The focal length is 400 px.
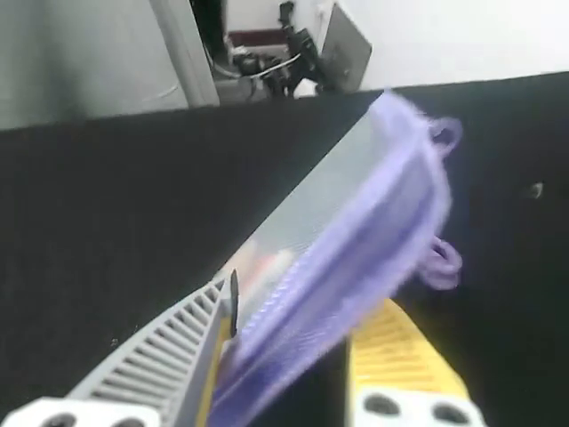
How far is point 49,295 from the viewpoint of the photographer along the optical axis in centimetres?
29.6

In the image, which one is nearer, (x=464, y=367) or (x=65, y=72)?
(x=464, y=367)

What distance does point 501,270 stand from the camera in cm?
33.5

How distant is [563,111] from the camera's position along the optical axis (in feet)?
1.51

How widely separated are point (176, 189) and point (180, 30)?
0.38 m

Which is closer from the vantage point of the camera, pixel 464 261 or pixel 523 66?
pixel 464 261

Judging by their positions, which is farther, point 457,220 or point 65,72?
point 65,72

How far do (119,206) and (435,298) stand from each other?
268 millimetres

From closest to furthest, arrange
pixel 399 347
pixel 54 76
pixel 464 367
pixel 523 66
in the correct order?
pixel 399 347 < pixel 464 367 < pixel 54 76 < pixel 523 66

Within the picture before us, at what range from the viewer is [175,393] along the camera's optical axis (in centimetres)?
8.0

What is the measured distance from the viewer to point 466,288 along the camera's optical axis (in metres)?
0.32

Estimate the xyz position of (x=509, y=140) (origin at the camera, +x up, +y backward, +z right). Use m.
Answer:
(0.071, -0.426, 0.246)

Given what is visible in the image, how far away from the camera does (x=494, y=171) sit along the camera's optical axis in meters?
0.40

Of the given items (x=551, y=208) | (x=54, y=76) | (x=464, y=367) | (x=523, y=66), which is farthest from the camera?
(x=523, y=66)

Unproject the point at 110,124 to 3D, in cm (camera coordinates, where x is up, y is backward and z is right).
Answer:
(8.2, -39.9, -16.2)

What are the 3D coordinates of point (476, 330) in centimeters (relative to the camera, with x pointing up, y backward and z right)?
(-9.1, -30.4, 15.0)

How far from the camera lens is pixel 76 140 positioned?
0.38 m

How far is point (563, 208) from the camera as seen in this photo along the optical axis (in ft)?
1.23

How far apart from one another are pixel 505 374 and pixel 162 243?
0.894 feet

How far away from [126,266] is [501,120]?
41.0cm

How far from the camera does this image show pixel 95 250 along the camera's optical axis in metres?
0.32

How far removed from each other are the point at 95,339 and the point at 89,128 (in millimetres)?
209
